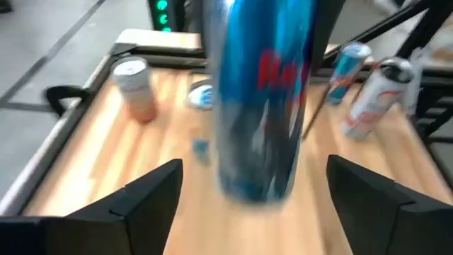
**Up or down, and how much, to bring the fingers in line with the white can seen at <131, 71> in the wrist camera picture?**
up 1.3 centimetres

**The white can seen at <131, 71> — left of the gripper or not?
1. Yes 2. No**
1

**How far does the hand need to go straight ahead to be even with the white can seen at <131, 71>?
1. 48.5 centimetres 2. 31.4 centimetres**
2

